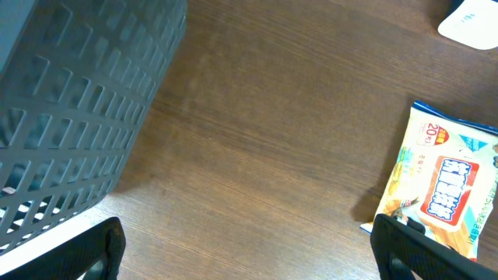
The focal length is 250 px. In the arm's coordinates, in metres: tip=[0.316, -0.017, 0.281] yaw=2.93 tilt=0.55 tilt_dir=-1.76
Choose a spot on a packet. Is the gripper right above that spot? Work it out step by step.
Packet: at (438, 195)
Going straight down, the gripper lands at: (250, 180)
Gap right in the image ≈ 0.270 m
Gap up in the image ≈ -0.018 m
Image right, in the arm's axes = (cos(yaw), sin(yaw)) = (cos(2.93), sin(2.93)) = (-0.978, 0.210)
Image up, in the arm's axes = (-sin(yaw), cos(yaw)) = (-0.210, -0.978)
Move = gap right × image right + gap up × image up = 0.270 × (-0.978, 0.210) + (-0.018) × (-0.210, -0.978) = (-0.260, 0.074) m
Target = tip + move = (0.316, -0.017) + (-0.260, 0.074) = (0.056, 0.057) m
Distance to move = √((-0.260)² + 0.074²) = 0.270 m
Lined up (within 0.02 m)? 0.270 ≥ 0.02, so no
